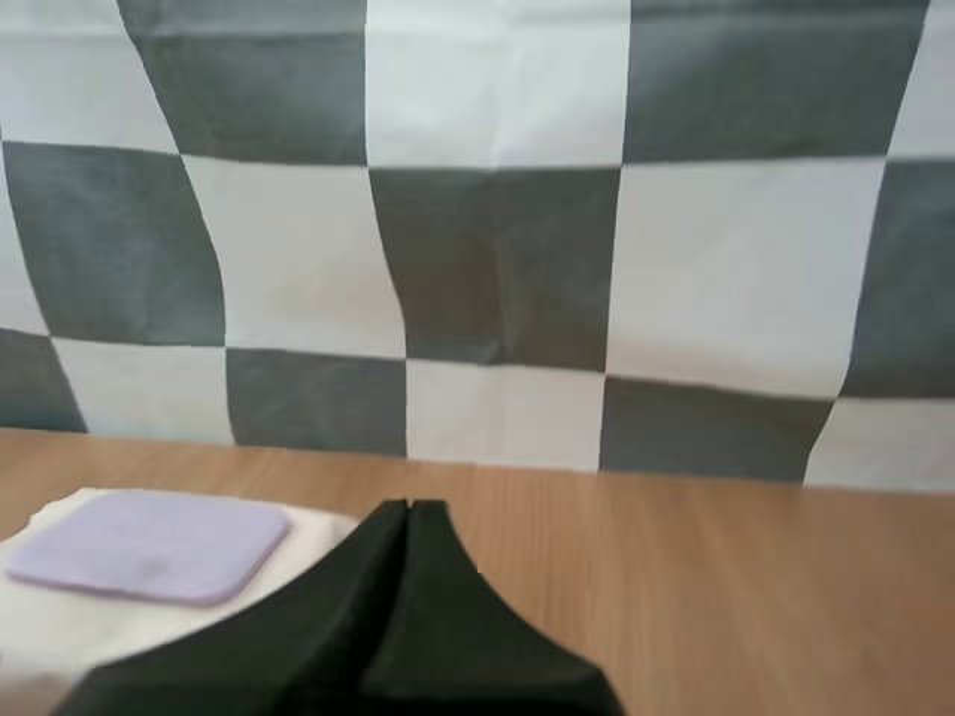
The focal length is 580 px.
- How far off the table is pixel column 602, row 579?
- 0 mm
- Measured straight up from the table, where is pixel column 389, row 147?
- 242 mm
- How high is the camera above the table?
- 246 mm
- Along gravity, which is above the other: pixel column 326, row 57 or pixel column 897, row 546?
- pixel column 326, row 57
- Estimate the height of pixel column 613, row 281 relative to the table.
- 159 mm
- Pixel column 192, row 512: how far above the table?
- 78 mm
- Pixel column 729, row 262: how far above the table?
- 174 mm
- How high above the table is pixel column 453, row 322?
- 119 mm
